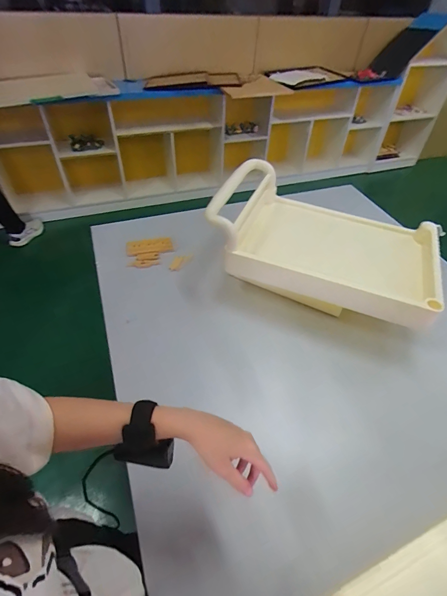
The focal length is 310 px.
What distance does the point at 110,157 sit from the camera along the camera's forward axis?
2295 millimetres

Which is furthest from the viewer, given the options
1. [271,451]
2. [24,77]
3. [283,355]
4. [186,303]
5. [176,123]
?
[176,123]

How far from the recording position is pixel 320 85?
236.1 centimetres

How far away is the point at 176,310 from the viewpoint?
2.691ft

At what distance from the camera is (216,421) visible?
38.7 cm

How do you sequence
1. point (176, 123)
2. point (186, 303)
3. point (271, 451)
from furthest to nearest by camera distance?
point (176, 123), point (186, 303), point (271, 451)

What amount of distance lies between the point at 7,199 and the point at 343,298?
2.400 m

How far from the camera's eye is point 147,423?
35.4cm

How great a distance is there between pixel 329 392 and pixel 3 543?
0.585 m

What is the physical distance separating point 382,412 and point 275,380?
22.1 centimetres

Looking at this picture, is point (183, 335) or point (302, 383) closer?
point (302, 383)

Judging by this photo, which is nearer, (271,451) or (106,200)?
(271,451)

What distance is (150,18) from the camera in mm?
1819

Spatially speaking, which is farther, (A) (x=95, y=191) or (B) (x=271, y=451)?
(A) (x=95, y=191)

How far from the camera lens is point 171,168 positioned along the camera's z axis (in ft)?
8.475

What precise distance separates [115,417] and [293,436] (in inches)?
15.70

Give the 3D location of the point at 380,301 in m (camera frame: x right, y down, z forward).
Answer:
(0.330, 0.008, 0.658)

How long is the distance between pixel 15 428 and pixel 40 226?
97.00 inches

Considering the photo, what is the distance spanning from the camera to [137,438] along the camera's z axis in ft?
1.180

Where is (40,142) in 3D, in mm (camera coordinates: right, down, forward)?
(-1193, -1014, 2047)

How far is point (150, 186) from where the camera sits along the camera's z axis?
264.3 cm

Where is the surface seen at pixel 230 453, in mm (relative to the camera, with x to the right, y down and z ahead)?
(9, 184, 370)

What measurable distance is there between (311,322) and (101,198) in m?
2.264
